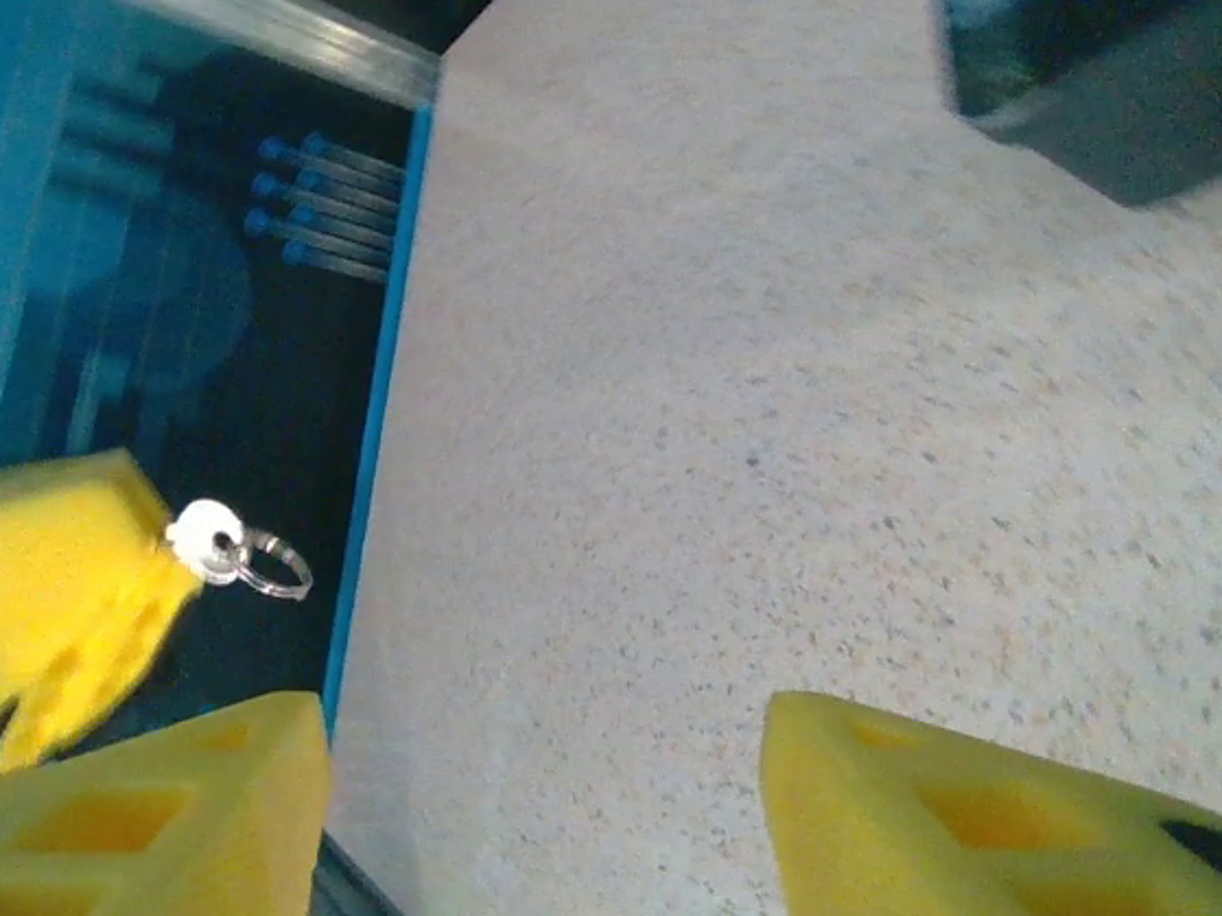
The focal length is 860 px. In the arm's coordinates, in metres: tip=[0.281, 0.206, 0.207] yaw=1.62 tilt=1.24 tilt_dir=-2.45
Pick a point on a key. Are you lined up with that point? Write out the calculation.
Key: pixel (213, 534)
Going straight down, the gripper lands: right of the picture
Gap right in the picture ≈ -0.063 m
Gap up in the picture ≈ 0.034 m
Picture right, in the arm's axes = (cos(yaw), sin(yaw)) = (cos(1.62), sin(1.62)) = (-0.049, 0.999)
Picture up, in the arm's axes = (-sin(yaw), cos(yaw)) = (-0.999, -0.049)
Move = gap right × picture right + gap up × picture up = -0.063 × (-0.049, 0.999) + 0.034 × (-0.999, -0.049) = (-0.031, -0.065) m
New position = tip + move = (0.281, 0.206) + (-0.031, -0.065) = (0.250, 0.141) m
Distance to move = √((-0.031)² + (-0.065)²) = 0.072 m
Lined up (within 0.02 m)? 0.072 ≥ 0.02, so no
